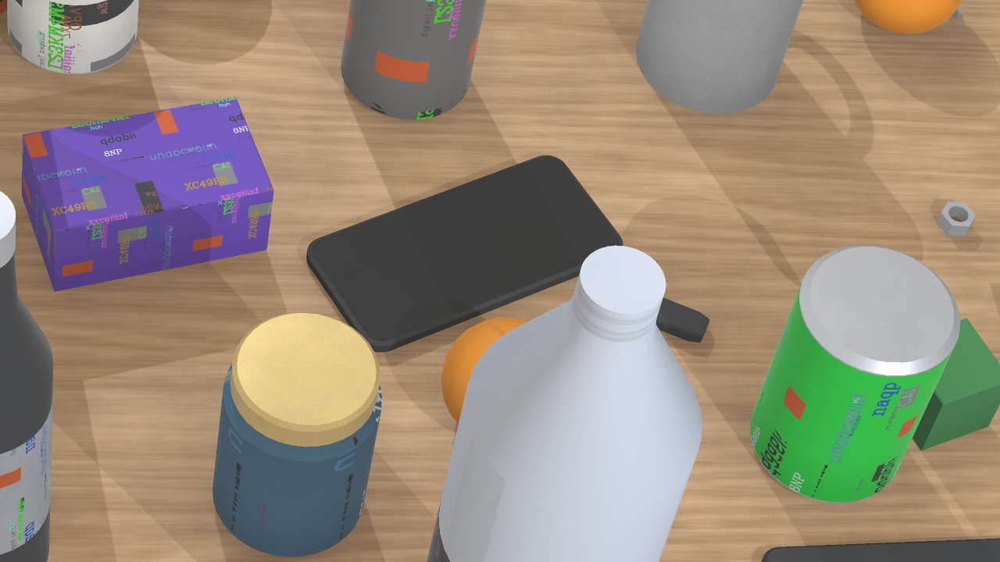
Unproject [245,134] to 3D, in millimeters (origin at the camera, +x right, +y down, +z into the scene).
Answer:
(-123, -71, 1270)

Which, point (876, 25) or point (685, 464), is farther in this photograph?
point (876, 25)

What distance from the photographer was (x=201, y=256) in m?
1.27

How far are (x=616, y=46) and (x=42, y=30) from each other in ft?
1.00

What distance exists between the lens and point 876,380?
3.813ft

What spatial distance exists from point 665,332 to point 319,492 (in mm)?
231

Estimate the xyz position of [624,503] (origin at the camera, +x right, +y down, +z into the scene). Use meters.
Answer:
(0.044, 0.080, 0.939)

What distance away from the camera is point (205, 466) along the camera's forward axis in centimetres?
120.4

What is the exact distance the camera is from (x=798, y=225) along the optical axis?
1349 millimetres

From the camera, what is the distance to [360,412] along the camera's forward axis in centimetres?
111.2

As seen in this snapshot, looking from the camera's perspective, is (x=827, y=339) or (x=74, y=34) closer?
(x=827, y=339)

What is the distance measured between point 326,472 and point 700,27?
35.1 cm

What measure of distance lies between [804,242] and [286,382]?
34.1cm

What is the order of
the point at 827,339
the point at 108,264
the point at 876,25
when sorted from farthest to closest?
the point at 876,25
the point at 108,264
the point at 827,339

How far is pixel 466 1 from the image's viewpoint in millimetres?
1290

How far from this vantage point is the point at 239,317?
1260mm

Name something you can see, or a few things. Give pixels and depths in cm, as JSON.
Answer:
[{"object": "can", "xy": [853, 372], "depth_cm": 116.2}, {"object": "nut", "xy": [958, 213], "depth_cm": 136.5}]

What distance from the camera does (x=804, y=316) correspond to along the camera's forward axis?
1172 millimetres
